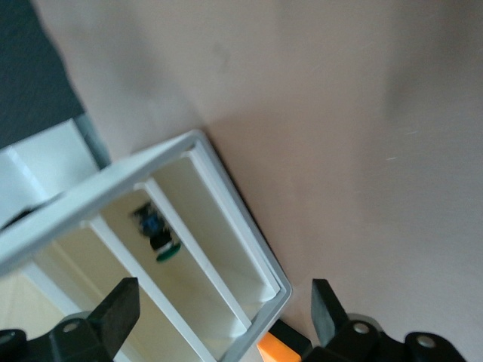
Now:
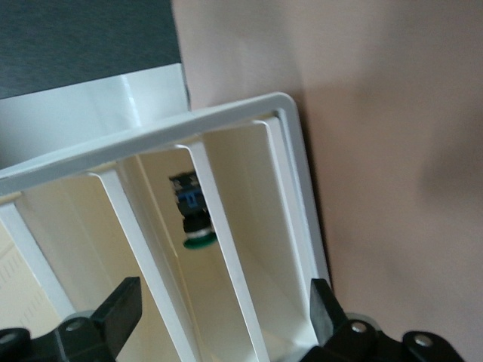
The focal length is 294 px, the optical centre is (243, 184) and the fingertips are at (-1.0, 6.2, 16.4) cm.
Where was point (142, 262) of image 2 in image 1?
[135, 275]
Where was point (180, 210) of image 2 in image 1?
[146, 234]
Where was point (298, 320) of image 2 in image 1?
[259, 286]
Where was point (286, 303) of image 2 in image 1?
[246, 279]
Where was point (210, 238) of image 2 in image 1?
[174, 249]
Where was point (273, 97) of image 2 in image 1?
[192, 133]
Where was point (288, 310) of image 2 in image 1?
[249, 283]
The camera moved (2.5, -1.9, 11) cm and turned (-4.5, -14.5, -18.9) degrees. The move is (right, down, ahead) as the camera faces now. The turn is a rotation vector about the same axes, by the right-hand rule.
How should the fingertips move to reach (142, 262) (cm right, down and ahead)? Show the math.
Same point in image 1: (135, 275)
Lens distortion: small
Without the rotation = (135, 275) rotated by (4.5, 14.5, 18.9) degrees = (196, 221)
Shift in x = 196 - 142 = 54 px
Pixels from centre = 196 - 243 = -47 px
Depth = (focal length * move right - pixels from centre * move ahead) / shift = (294 * 2.5 - (-47) * 11) / 54 = (735 - (-517)) / 54 = 1252 / 54 = 23.2 cm
Right of the camera ~ -8.1 cm
Down from the camera ~ 6.2 cm
From the fingertips = (right, down, depth) - fingertips = (-8.1, 6.2, 23.2) - (-1.0, 6.2, 16.4) = (-7.1, 0.0, 6.8) cm
Is that point where the fingertips would close? no
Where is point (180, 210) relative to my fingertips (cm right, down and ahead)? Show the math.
Same point in image 1: (146, 234)
Lens distortion: small
Without the rotation = (146, 234) rotated by (4.5, 14.5, 18.9) degrees = (216, 189)
Shift in x = 216 - 180 = 36 px
Pixels from centre = 216 - 243 = -27 px
Depth = (focal length * move right - pixels from centre * move ahead) / shift = (294 * 2.5 - (-27) * 11) / 36 = (735 - (-297)) / 36 = 1032 / 36 = 28.7 cm
Right of the camera = (x - centre x) * depth / focal length = (180 - 243) * 28.7 / 294 = -6.1 cm
Down from the camera = (y - centre y) * depth / focal length = (210 - 184) * 28.7 / 294 = 2.5 cm
From the fingertips = (right, down, depth) - fingertips = (-6.1, 2.5, 28.7) - (-1.0, 6.2, 16.4) = (-5.1, -3.7, 12.3) cm
Is that point where the fingertips would close? no
